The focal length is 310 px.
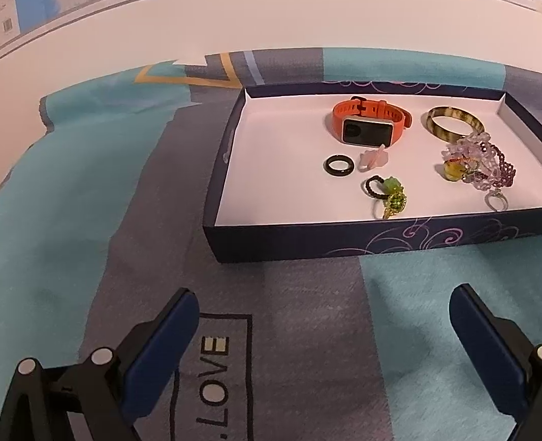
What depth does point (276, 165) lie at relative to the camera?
241 millimetres

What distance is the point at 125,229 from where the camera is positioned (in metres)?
0.214

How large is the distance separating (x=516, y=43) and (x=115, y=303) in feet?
1.725

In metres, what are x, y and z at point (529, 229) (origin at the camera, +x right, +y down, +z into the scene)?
(0.173, 0.009, 0.158)

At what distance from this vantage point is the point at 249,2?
0.300 m

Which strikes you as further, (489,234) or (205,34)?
(205,34)

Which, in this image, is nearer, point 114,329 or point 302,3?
point 114,329

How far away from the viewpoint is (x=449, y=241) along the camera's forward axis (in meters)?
0.167

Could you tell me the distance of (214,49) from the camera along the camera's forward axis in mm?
342

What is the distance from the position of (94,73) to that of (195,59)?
169mm

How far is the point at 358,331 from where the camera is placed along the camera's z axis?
148 millimetres

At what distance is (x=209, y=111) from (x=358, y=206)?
0.203 m

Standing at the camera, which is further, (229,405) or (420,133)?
(420,133)

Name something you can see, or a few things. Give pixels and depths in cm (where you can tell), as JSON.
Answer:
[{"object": "orange smartwatch", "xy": [368, 121], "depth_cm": 23.1}, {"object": "bed cover", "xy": [48, 228]}, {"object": "silver ring", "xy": [496, 201]}, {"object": "mottled bangle", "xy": [454, 121]}, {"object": "black ring", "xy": [340, 166]}, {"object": "pink charm", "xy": [374, 158], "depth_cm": 22.5}]

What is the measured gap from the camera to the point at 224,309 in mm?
166

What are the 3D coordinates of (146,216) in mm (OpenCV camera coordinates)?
(-93, -2, 221)

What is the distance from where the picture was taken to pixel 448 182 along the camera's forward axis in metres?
0.210

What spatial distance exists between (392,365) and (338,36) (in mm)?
348
